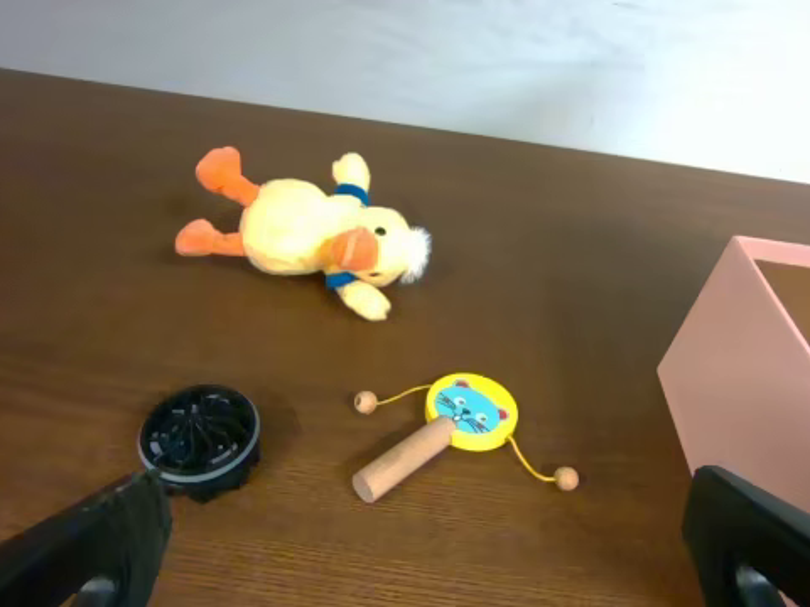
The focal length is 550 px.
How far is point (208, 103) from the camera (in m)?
0.576
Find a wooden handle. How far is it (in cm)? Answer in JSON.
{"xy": [392, 466], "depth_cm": 25.1}
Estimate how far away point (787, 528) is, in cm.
7.0
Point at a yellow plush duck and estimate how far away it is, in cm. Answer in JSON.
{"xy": [311, 233], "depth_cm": 33.7}
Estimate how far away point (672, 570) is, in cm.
24.5
